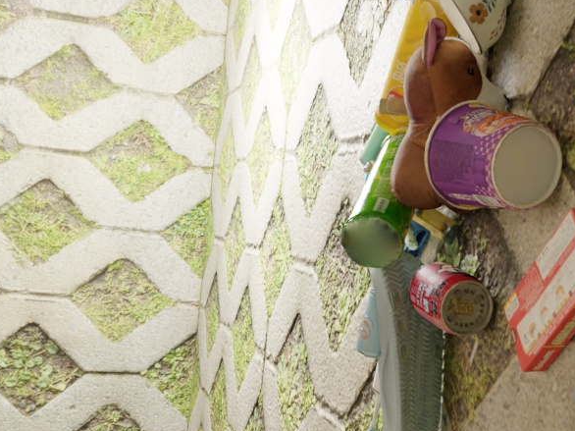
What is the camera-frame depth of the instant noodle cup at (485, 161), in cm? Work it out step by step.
Edge pixels: (425, 154), (562, 154)
Physical span across the view ≈ 13.2 cm
Span in the image = 562 − 425 = 137 px
Focal length ≈ 900 px
Depth = focal length × physical span ÷ span in the image = 900 × 13.2 ÷ 137 = 86.7 cm
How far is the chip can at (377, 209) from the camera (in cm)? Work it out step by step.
Edge pixels: (402, 134), (347, 254)
Physical span across the view ≈ 15.5 cm
Span in the image = √((402 − 347)² + (254 − 134)²) = 132 px
Depth = focal length × physical span ÷ span in the image = 900 × 15.5 ÷ 132 = 105.7 cm
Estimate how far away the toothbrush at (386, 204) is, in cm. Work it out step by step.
Edge pixels: (387, 149), (354, 226)
Physical span across the view ≈ 10.9 cm
Span in the image = √((387 − 354)² + (226 − 149)²) = 84 px
Depth = focal length × physical span ÷ span in the image = 900 × 10.9 ÷ 84 = 116.8 cm
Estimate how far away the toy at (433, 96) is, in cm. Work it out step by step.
Edge pixels: (443, 21), (418, 210)
Physical span across the view ≈ 20.5 cm
Span in the image = √((443 − 418)² + (210 − 21)²) = 191 px
Depth = focal length × physical span ÷ span in the image = 900 × 20.5 ÷ 191 = 96.6 cm
